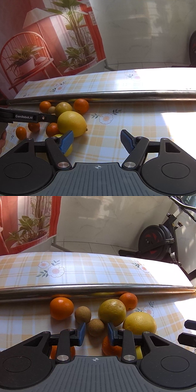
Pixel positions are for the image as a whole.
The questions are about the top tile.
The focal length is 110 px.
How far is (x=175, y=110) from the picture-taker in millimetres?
206

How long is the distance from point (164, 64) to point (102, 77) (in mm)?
1158

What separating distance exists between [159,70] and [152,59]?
41.52 inches

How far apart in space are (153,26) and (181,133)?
1204 mm

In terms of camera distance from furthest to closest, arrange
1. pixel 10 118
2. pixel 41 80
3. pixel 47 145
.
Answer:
pixel 41 80 > pixel 10 118 > pixel 47 145

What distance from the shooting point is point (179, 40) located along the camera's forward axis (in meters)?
0.903

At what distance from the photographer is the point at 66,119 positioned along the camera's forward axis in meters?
0.210

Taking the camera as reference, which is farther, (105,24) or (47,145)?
(105,24)

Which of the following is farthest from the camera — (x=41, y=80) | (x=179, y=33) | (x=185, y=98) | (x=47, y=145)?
(x=179, y=33)

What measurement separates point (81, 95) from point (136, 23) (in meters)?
1.123

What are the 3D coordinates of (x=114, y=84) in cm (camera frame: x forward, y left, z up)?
(32.7, -4.9, 4.1)

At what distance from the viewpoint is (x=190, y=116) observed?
183mm

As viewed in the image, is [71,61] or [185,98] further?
[71,61]

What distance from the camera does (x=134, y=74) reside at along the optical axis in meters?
0.341

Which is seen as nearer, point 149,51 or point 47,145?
point 47,145

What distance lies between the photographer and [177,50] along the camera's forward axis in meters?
0.996

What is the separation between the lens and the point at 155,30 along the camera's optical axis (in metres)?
0.942

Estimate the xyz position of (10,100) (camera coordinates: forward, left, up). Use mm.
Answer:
(415, 412, -3)

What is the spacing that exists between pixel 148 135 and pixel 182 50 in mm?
1351

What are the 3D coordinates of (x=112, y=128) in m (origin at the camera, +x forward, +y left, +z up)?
(0.226, -0.029, -0.063)

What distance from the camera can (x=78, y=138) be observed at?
0.747ft

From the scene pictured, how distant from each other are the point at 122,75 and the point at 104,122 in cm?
18.0

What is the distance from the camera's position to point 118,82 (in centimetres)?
32.8
